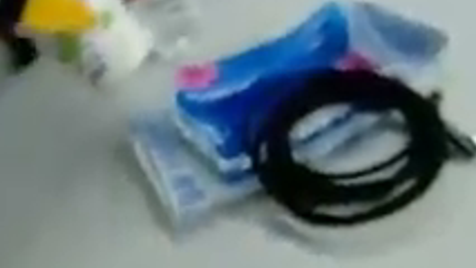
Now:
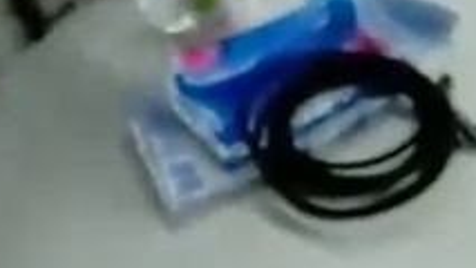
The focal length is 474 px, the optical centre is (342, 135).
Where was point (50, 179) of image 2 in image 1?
[49, 195]
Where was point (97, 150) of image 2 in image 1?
[96, 167]
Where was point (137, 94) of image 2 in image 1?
[138, 112]
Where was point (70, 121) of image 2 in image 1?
[68, 139]
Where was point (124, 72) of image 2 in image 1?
[121, 93]
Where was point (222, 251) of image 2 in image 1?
[225, 259]
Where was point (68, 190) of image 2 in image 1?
[68, 205]
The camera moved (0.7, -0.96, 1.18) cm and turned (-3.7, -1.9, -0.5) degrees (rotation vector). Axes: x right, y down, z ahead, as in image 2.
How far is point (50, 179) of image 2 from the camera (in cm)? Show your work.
In image 1: (49, 195)
Lens distortion: too large to triangulate
Depth by eye ≈ 30.0 cm
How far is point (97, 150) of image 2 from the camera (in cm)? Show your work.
In image 1: (96, 167)
Lens distortion: too large to triangulate
Depth by eye ≈ 31.0 cm
